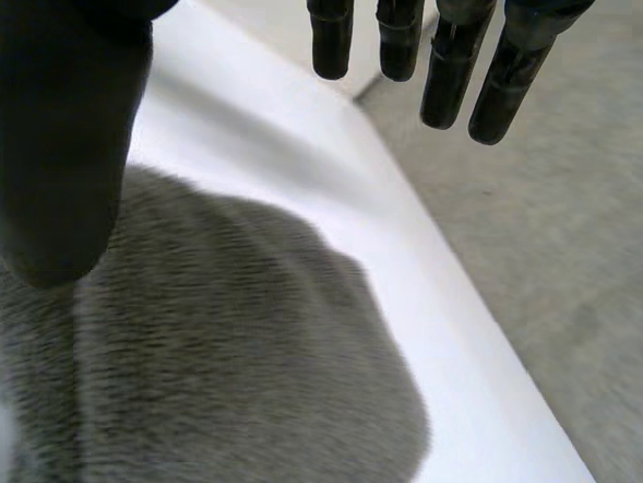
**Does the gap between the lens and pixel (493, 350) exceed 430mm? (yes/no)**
yes

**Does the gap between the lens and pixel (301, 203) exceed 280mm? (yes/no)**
yes

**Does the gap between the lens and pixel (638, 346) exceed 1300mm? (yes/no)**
no

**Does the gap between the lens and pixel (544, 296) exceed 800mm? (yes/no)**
no

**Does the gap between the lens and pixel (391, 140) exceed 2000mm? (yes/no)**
no

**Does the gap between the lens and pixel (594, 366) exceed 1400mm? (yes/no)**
no

